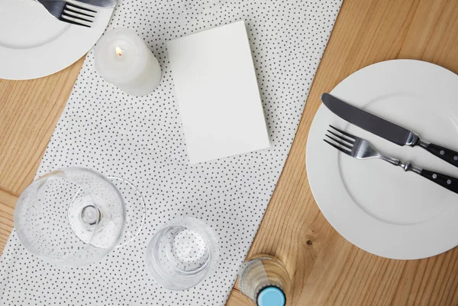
the wine glass at (78, 215) depth (millimeters) ... 706
the fork tine at (75, 17) depth (millimeters) ... 722
the blank white card at (217, 92) depth (millimeters) ... 727
the spot at pixel (208, 86) depth (millimeters) ... 727
the spot at pixel (162, 258) depth (millimeters) ... 727
